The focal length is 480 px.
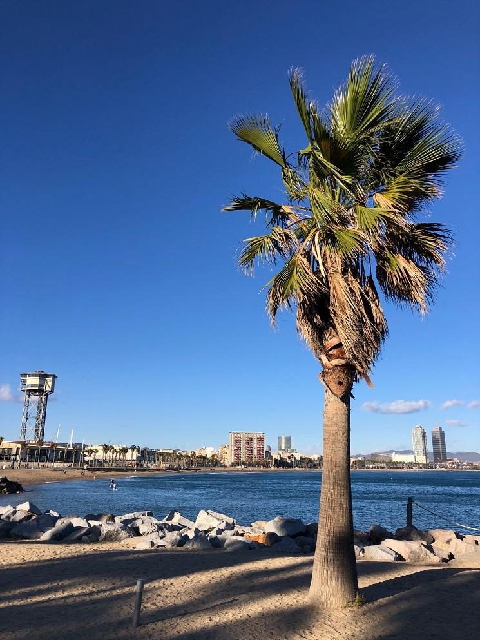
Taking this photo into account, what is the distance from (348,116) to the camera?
279 inches

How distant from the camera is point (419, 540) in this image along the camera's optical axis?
14.6 metres

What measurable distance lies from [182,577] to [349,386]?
15.4 feet

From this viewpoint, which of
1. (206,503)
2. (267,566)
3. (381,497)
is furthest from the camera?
(381,497)

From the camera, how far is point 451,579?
8.45 meters

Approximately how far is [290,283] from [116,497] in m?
45.2

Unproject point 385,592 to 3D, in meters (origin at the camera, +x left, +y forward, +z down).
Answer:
(-2.29, 7.52, 4.28)

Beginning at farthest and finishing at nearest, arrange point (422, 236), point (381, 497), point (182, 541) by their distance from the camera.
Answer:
point (381, 497) > point (182, 541) > point (422, 236)

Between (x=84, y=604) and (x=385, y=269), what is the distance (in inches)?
265

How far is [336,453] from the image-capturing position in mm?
7008

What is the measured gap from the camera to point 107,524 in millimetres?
14500

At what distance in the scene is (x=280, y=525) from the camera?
50.4 ft

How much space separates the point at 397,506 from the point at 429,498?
63.1 feet

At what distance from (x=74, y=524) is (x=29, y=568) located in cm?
691

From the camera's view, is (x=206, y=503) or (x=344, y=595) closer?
(x=344, y=595)

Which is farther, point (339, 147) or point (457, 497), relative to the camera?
point (457, 497)

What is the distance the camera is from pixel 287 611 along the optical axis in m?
6.66

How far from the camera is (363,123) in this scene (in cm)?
716

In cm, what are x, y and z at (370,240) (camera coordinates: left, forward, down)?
(-193, 709, -118)

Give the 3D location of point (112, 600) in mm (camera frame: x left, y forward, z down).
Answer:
(1904, 7141, 4184)

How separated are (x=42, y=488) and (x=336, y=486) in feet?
185

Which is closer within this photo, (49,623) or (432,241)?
(49,623)

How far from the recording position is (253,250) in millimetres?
8227
